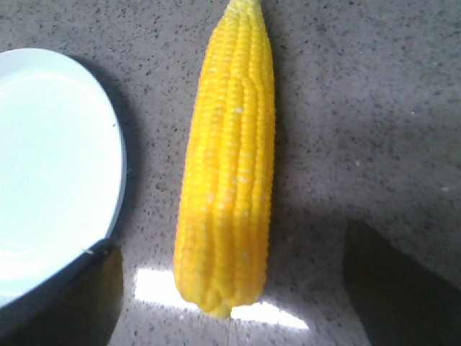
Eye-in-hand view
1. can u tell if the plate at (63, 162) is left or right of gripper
left
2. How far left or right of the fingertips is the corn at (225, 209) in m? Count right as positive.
-0.005
